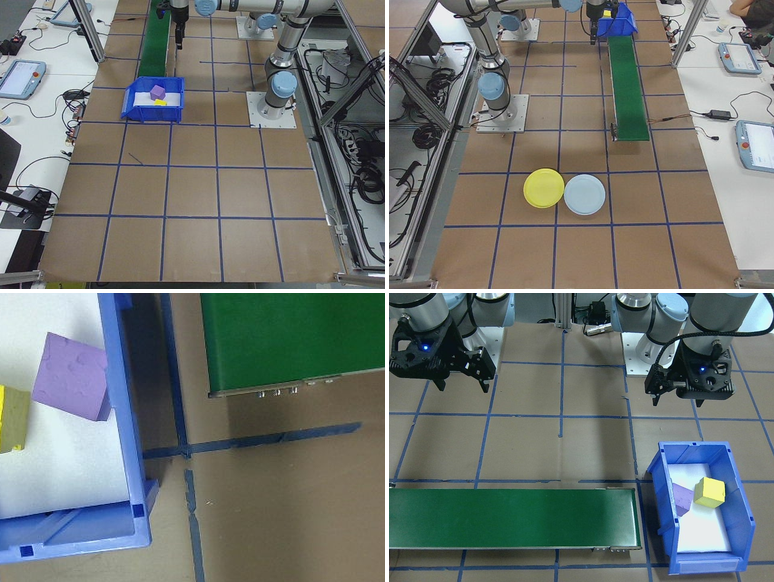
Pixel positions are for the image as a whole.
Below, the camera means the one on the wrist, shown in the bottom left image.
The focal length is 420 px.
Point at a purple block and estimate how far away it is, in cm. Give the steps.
Position in the image: (73, 373)
Opposite edges: (66, 411), (87, 344)
Span in the image = sqrt((87 - 66)^2 + (411 - 344)^2) = 70 px
Physical span ≈ 5.9 cm
Distance = focal length * physical span / span in the image = 420 * 5.9 / 70 = 35.4 cm
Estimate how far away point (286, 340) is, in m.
0.356
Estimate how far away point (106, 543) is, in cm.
33.1
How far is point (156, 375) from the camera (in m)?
0.437
